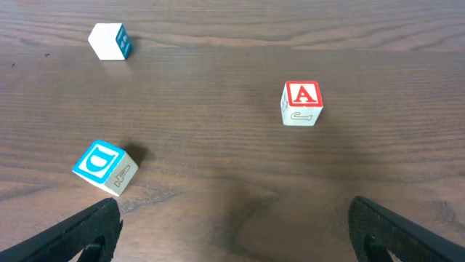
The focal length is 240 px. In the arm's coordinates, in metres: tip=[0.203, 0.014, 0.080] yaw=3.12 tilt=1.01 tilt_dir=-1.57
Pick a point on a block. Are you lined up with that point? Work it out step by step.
Block: pixel (105, 167)
Where the gripper would land if it went straight down: (233, 247)
Offset right in the picture: about -0.094 m
Offset up in the picture: about 0.048 m
Picture right, in the arm's axes = (cos(yaw), sin(yaw)) = (cos(3.12), sin(3.12)) = (-1.000, 0.022)
Picture up, in the arm's axes = (-sin(yaw), cos(yaw)) = (-0.022, -1.000)
Move = offset right * picture right + offset up * picture up = -0.094 * (-1.000, 0.022) + 0.048 * (-0.022, -1.000) = (0.093, -0.050) m
Goal = tip + move = (0.203, 0.014) + (0.093, -0.050) = (0.296, -0.036) m
Length of the move = sqrt(0.093^2 + (-0.050)^2) = 0.106 m
Lined up (within 0.02 m)? 0.106 >= 0.02, so no
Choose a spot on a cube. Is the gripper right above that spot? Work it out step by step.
Cube: pixel (109, 39)
Where the gripper would land if it went straight down: (233, 247)
Offset right in the picture: about -0.134 m
Offset up in the picture: about 0.195 m
Picture right, in the arm's axes = (cos(yaw), sin(yaw)) = (cos(3.12), sin(3.12)) = (-1.000, 0.022)
Picture up, in the arm's axes = (-sin(yaw), cos(yaw)) = (-0.022, -1.000)
Move = offset right * picture right + offset up * picture up = -0.134 * (-1.000, 0.022) + 0.195 * (-0.022, -1.000) = (0.130, -0.198) m
Goal = tip + move = (0.203, 0.014) + (0.130, -0.198) = (0.333, -0.184) m
Length of the move = sqrt(0.130^2 + (-0.198)^2) = 0.237 m
Lined up (within 0.02 m)? 0.237 >= 0.02, so no
